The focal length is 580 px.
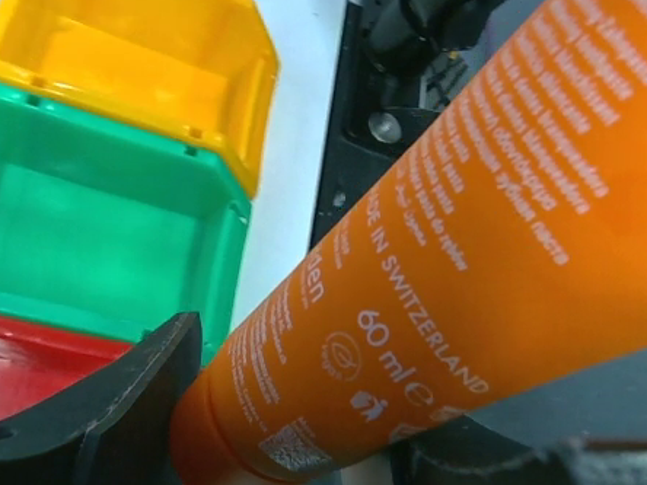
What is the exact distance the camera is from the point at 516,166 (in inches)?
1.99

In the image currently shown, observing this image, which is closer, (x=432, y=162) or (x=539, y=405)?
(x=432, y=162)

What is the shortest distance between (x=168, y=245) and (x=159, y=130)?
93 mm

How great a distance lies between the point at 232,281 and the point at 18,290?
131 mm

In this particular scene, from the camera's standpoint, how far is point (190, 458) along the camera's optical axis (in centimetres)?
9.3

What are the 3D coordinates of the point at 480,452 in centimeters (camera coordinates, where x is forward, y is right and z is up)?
(6.9, 1.9, -2.5)

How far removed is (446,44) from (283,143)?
5.91 inches

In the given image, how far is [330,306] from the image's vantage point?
0.218 feet

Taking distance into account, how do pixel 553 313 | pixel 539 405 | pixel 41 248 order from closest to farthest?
pixel 553 313 → pixel 41 248 → pixel 539 405

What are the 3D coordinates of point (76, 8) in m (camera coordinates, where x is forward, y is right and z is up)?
(0.382, -0.168, 0.159)

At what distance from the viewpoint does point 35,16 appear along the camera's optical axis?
0.347m

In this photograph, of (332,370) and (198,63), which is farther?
(198,63)

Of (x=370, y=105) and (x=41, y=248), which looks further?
(x=370, y=105)

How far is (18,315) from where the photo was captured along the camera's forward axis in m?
0.263

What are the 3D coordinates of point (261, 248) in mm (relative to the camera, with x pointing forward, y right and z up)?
(420, -46, -4)

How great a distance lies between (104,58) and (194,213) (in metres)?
0.130

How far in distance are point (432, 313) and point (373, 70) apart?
472 millimetres

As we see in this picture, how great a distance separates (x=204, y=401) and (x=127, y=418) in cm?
1.3

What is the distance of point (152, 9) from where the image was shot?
1.240 ft

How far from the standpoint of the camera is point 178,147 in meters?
0.325

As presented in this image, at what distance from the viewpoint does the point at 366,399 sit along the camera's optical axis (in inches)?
2.58

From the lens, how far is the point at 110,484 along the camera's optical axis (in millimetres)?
73

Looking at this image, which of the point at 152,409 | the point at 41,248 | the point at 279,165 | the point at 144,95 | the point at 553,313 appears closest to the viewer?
the point at 553,313
